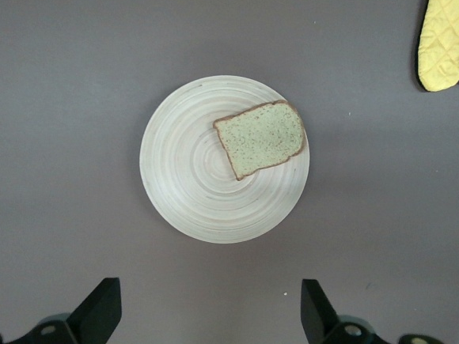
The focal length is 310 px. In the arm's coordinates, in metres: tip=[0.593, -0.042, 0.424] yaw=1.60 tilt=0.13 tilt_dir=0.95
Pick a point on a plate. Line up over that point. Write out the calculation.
Plate: at (191, 186)
Spot straight below the gripper: (202, 178)
Gap right in the picture: about -0.019 m
Gap up in the picture: about -0.013 m
Picture right, in the arm's axes = (cos(yaw), sin(yaw)) = (cos(1.60), sin(1.60)) = (-0.029, 1.000)
Picture up, in the arm's axes = (-sin(yaw), cos(yaw)) = (-1.000, -0.029)
Move = gap right * picture right + gap up * picture up = -0.019 * (-0.029, 1.000) + (-0.013) * (-1.000, -0.029) = (0.014, -0.019) m
Target = tip + move = (0.593, -0.042) + (0.014, -0.019) = (0.607, -0.061) m
Length of the move = sqrt(0.014^2 + (-0.019)^2) = 0.024 m
Lined up before moving (within 0.02 m)? 0.024 >= 0.02, so no
